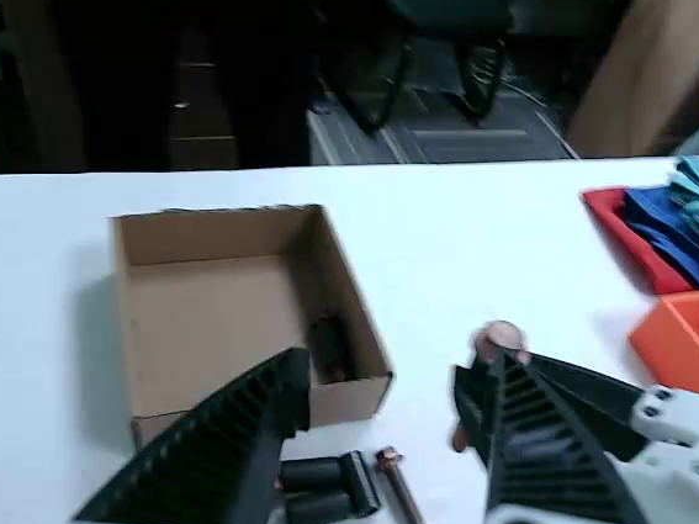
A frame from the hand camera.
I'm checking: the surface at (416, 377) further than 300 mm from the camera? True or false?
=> true
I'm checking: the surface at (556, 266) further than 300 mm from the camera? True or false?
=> true
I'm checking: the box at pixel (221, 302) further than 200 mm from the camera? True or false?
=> true
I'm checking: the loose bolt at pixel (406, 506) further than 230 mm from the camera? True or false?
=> true
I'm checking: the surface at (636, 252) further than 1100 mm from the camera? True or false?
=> false
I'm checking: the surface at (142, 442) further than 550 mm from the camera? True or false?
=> false
